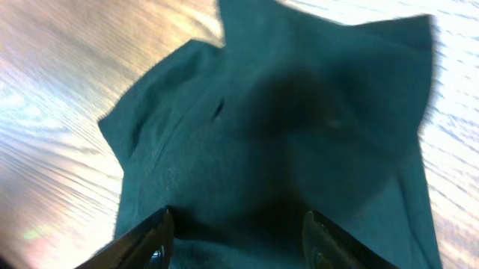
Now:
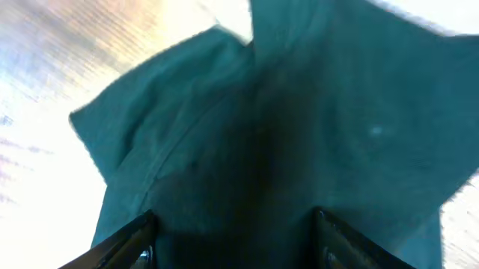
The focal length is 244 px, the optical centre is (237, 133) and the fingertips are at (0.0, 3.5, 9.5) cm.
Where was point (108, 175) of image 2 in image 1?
[124, 164]
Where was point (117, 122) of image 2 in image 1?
[127, 123]
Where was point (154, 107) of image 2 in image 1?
[154, 110]
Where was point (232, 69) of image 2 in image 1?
[209, 69]
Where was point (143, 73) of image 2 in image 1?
[143, 82]
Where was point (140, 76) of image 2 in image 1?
[141, 84]
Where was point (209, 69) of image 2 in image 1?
[192, 74]
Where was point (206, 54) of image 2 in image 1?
[188, 63]
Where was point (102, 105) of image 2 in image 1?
[117, 109]
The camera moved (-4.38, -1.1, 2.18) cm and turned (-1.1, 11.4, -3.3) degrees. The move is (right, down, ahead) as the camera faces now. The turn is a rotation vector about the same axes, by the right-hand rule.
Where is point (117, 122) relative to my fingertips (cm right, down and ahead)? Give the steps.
In image 1: (127, 123)
Lens distortion: small
Without the rotation = (127, 123) rotated by (1.1, -11.4, 3.3) degrees = (63, 108)
Shift in x = 63 − 117 = -54 px
Pixels from centre = 63 − 237 = -174 px
Depth = (focal length × move right − pixels from centre × move ahead) ÷ shift = (244 × (-4.38) − (-174) × 2.18) ÷ (-54) = (-1068.72 − (-379.32)) ÷ (-54) = -689.4 ÷ (-54) = 12.8 cm
Right of the camera = (x − centre x) × depth ÷ focal length = (117 − 237) × 12.8 ÷ 244 = -6.3 cm
Down from the camera = (y − centre y) × depth ÷ focal length = (122 − 133) × 12.8 ÷ 244 = -0.6 cm
Offset = (right, down, depth) − fingertips = (-6.3, -0.6, 12.8) − (0.0, 3.5, 9.5) = (-6.3, -4.1, 3.3) cm
Between the fingers? no
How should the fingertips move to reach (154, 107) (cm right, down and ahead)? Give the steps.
In image 1: (154, 110)
Lens distortion: small
Without the rotation = (154, 110) rotated by (1.1, -11.4, 3.3) degrees = (97, 96)
Shift in x = 97 − 154 = -57 px
Pixels from centre = 97 − 237 = -140 px
Depth = (focal length × move right − pixels from centre × move ahead) ÷ shift = (244 × (-4.38) − (-140) × 2.18) ÷ (-57) = (-1068.72 − (-305.2)) ÷ (-57) = -763.52 ÷ (-57) = 13.4 cm
Right of the camera = (x − centre x) × depth ÷ focal length = (154 − 237) × 13.4 ÷ 244 = -4.6 cm
Down from the camera = (y − centre y) × depth ÷ focal length = (107 − 133) × 13.4 ÷ 244 = -1.4 cm
Offset = (right, down, depth) − fingertips = (-4.6, -1.4, 13.4) − (0.0, 3.5, 9.5) = (-4.6, -4.9, 3.9) cm
Between the fingers? no
